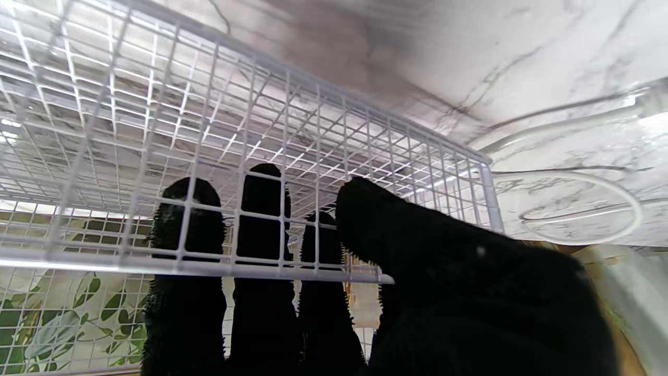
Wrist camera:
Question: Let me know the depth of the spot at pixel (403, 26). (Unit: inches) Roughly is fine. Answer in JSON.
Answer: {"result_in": 5}

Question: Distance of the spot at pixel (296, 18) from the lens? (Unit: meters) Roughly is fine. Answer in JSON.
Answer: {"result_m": 0.12}

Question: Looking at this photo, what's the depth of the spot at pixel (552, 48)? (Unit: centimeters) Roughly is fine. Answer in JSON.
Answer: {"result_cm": 13}

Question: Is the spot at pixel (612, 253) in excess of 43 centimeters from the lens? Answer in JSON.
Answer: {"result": true}

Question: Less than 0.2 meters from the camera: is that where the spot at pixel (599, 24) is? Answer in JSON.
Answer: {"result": true}

